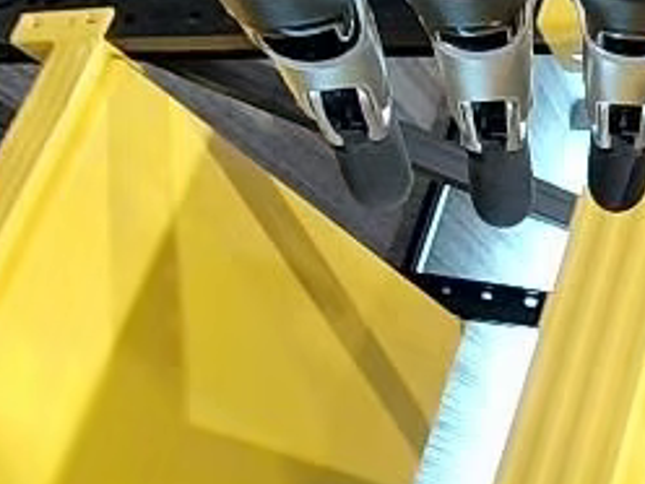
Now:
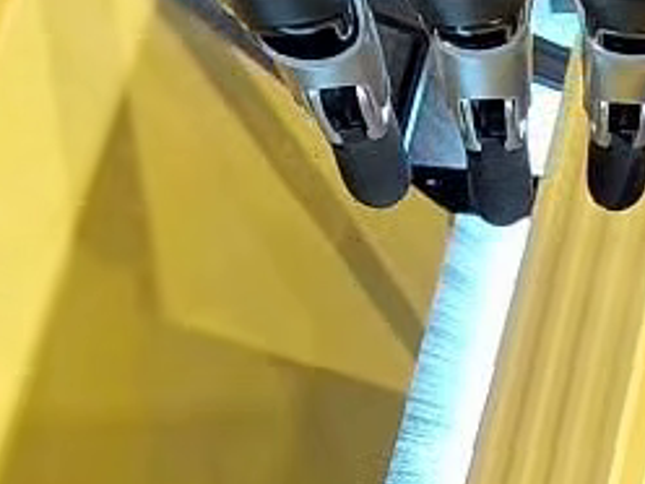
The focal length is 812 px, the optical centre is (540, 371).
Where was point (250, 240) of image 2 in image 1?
[272, 350]
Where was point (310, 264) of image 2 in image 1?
[326, 371]
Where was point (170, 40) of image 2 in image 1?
[217, 176]
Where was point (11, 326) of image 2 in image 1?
[51, 427]
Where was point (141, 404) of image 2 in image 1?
out of view
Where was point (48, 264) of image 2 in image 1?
[89, 371]
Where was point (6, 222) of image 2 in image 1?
[57, 334]
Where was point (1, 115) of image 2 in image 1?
[63, 241]
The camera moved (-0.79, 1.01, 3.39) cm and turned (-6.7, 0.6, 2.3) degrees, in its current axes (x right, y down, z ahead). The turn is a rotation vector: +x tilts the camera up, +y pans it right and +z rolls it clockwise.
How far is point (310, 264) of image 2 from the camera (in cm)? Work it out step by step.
Same point in image 1: (326, 371)
Lens distortion: small
Without the rotation = (326, 371) rotated by (6.7, -0.6, -2.3) degrees = (314, 284)
Shift in y = 284 − 264 = 20 px
Pixels from centre = 284 − 371 = -87 px
Depth = (focal length × move down − pixels from centre × move ahead) ÷ shift = (812 × 1.01 − (-87) × 3.39) ÷ 20 = (820.12 − (-294.93)) ÷ 20 = 1115.05 ÷ 20 = 55.8 cm
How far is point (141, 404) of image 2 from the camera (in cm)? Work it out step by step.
Same point in image 1: out of view, so can't triangulate
Depth ≈ 43.1 cm
